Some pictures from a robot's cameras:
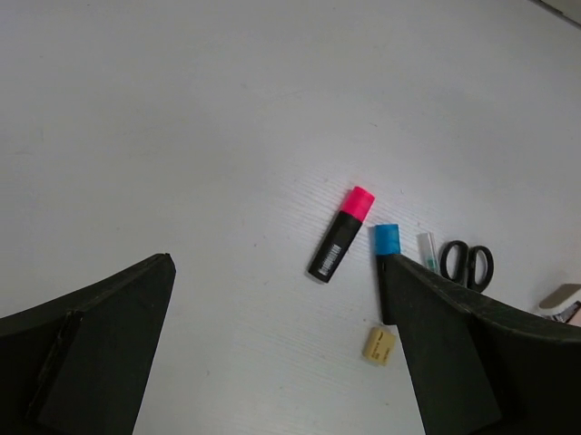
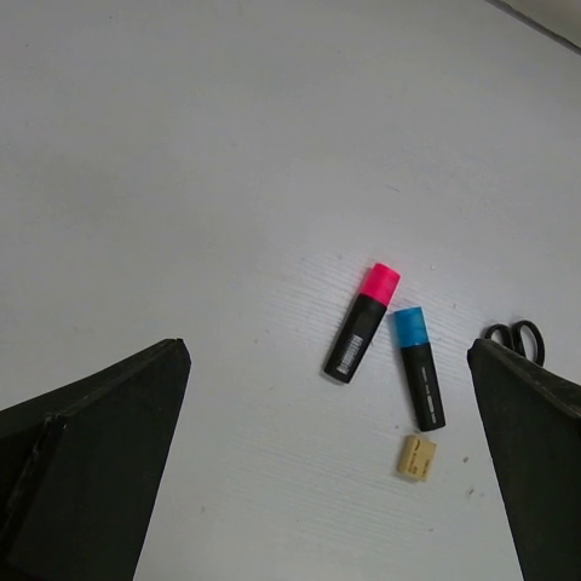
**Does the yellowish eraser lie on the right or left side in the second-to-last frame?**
right

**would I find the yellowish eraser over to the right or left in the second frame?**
right

